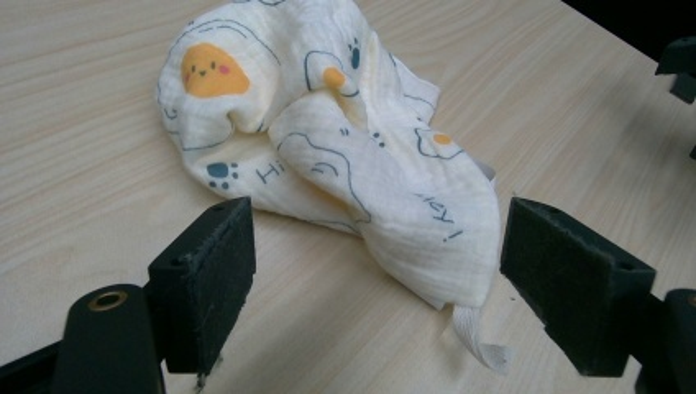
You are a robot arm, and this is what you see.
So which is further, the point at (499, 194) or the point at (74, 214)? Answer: point at (499, 194)
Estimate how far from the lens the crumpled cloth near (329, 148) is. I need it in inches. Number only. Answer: 5.7
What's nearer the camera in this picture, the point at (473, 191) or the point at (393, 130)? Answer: point at (473, 191)
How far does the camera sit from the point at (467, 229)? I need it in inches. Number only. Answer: 6.1
